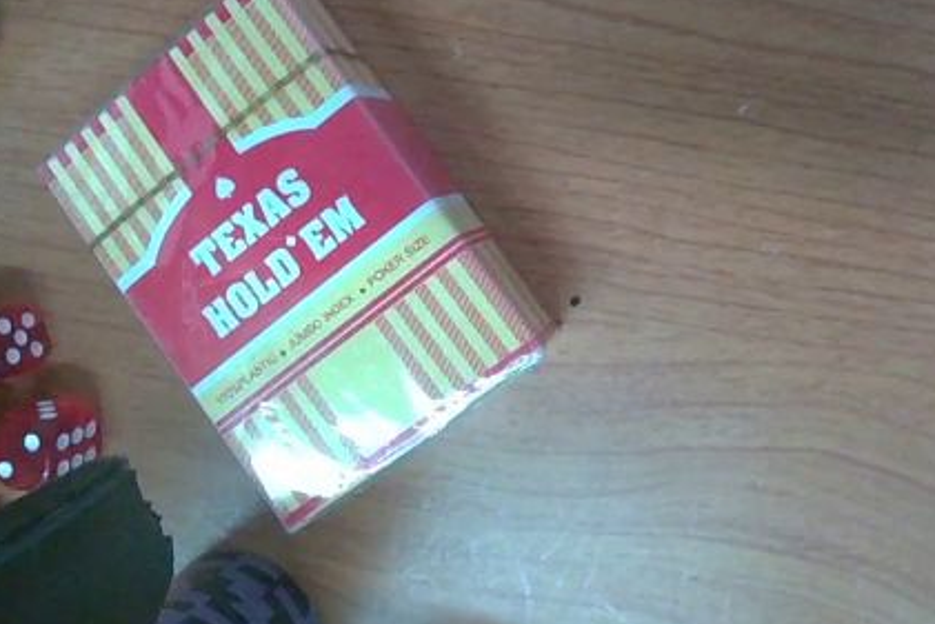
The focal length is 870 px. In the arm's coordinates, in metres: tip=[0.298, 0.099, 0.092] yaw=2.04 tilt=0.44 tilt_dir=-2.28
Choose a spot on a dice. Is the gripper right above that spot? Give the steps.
Dice: pixel (45, 440)
Going straight down, the gripper lands at: (640, 347)
Offset right in the picture: about -0.126 m
Offset up in the picture: about -0.023 m
Picture right, in the arm's axes = (cos(yaw), sin(yaw)) = (cos(2.04), sin(2.04)) = (-0.452, 0.892)
Picture up, in the arm's axes = (-sin(yaw), cos(yaw)) = (-0.892, -0.452)
Move = offset right * picture right + offset up * picture up = -0.126 * (-0.452, 0.892) + (-0.023) * (-0.892, -0.452) = (0.077, -0.102) m
Goal = tip + move = (0.298, 0.099) + (0.077, -0.102) = (0.375, -0.003) m
Length of the move = sqrt(0.077^2 + (-0.102)^2) = 0.128 m
Lined up (within 0.02 m)? 0.128 >= 0.02, so no
